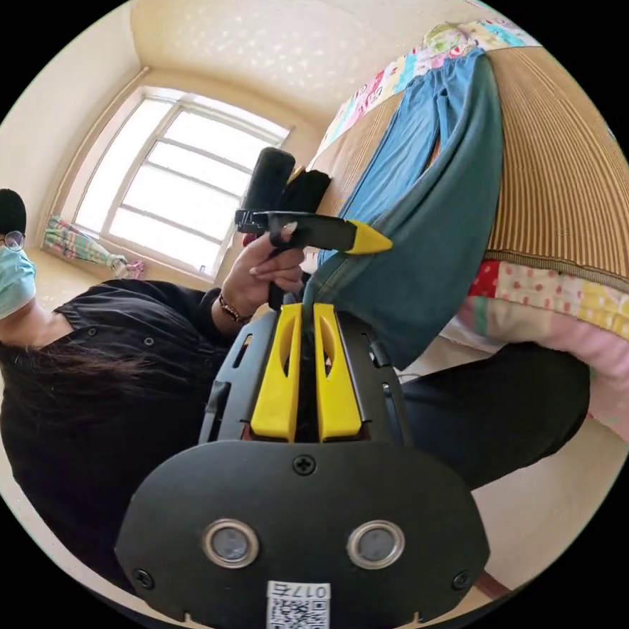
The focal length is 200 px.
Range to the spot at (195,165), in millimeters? 1549 mm
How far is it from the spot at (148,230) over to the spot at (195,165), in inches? 34.3 in
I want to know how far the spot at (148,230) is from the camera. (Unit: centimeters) 156.1 cm
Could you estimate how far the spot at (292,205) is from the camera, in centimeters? 83.2 cm
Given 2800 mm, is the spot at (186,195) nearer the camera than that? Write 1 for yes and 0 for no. 1
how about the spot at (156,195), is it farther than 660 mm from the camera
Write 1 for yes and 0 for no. 1
